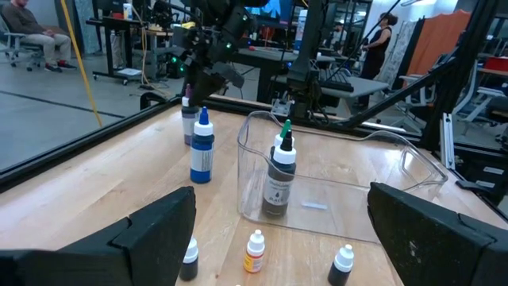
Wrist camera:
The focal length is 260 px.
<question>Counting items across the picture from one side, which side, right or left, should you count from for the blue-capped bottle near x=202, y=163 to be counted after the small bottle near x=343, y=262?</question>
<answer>right</answer>
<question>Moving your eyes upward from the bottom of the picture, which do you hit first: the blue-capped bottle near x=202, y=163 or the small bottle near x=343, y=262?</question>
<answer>the small bottle</answer>
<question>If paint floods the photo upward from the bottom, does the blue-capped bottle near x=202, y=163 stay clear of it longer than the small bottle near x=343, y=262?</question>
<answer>yes</answer>
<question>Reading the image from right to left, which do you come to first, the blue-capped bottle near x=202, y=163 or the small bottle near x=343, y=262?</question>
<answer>the small bottle</answer>
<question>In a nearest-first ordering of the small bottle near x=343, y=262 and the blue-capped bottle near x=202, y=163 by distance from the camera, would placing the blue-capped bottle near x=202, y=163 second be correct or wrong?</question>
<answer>correct</answer>
